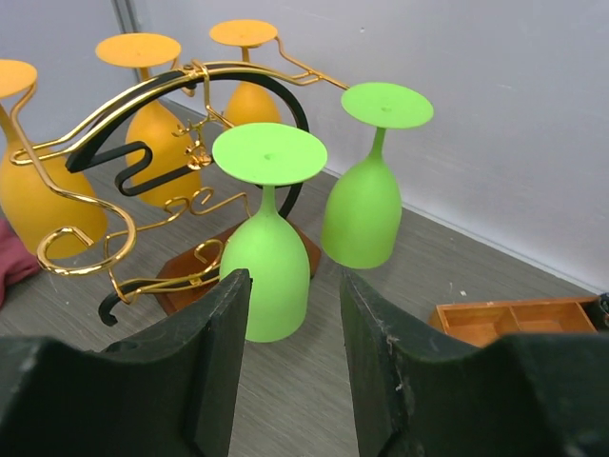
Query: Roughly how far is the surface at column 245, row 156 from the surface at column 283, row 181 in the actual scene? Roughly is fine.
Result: 36 millimetres.
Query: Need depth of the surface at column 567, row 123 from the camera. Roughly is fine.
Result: 429 millimetres.
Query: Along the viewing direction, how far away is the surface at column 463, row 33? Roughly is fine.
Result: 434 millimetres.
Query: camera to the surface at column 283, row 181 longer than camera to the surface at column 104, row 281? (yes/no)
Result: No.
